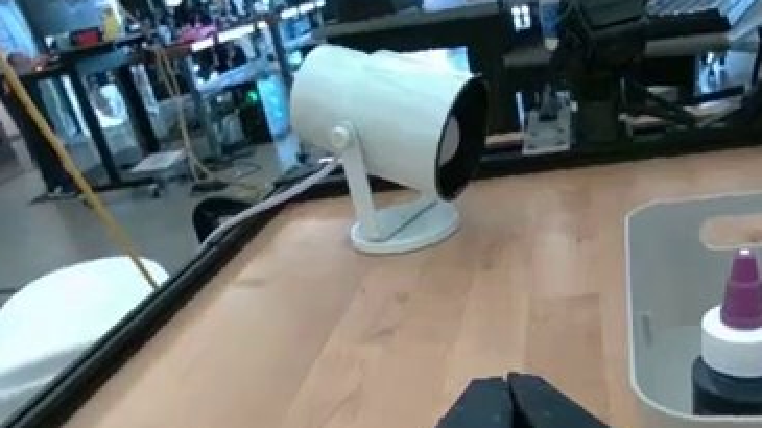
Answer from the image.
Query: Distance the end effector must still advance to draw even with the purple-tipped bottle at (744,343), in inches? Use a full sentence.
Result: The approach-axis offset between the TCP and the purple-tipped bottle at (744,343) is 4.4 inches.
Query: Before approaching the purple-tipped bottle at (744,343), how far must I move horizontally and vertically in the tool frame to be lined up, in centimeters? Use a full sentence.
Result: The alignment correction needed for the purple-tipped bottle at (744,343) in the gripper's frame is 9.4 centimeters to the right and 4.5 centimeters down.
